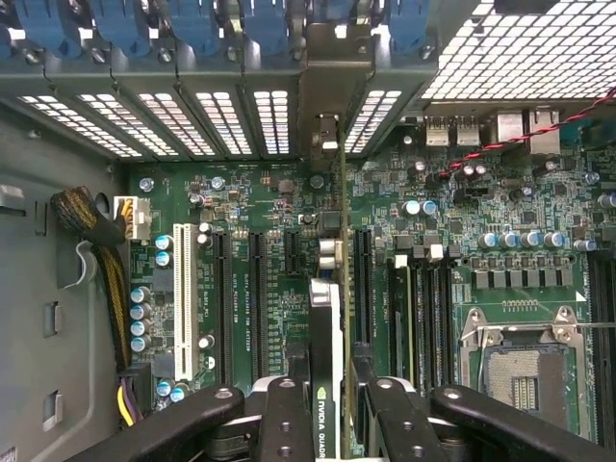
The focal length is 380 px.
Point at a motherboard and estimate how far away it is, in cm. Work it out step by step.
Location: (469, 288)
Edge pixels: (130, 259), (590, 292)
Span in pixels = sqrt((590 - 130)^2 + (292 - 259)^2) = 461 px
Actual span ≈ 27.5 cm
Depth = focal length * actual span / span in pixels = 380 * 27.5 / 461 = 22.7 cm
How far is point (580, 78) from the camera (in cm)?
17.3
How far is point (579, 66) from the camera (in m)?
0.161
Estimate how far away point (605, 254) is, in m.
0.224
